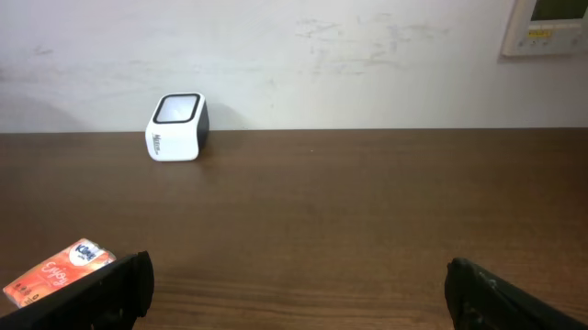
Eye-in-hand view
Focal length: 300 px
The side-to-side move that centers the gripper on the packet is 8.4 in left.
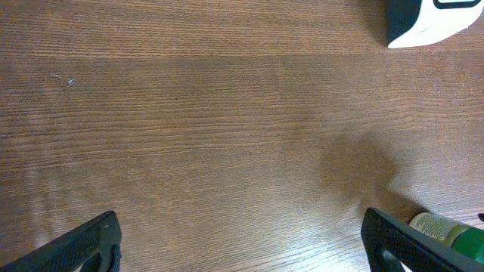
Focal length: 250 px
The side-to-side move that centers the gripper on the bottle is 9.9 in right.
